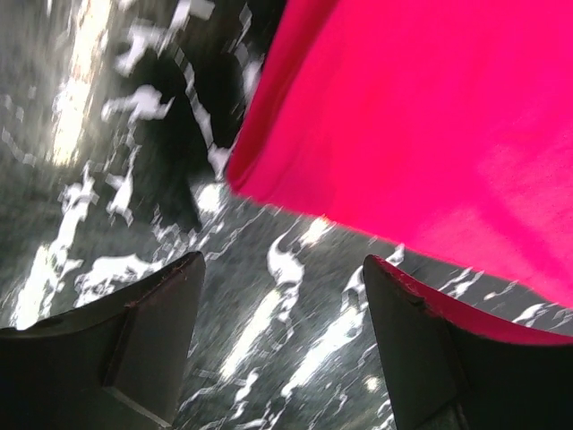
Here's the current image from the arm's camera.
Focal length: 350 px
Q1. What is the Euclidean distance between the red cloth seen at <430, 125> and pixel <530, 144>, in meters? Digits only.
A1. 0.061

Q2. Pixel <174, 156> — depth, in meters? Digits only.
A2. 0.137

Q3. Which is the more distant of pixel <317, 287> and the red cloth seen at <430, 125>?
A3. pixel <317, 287>

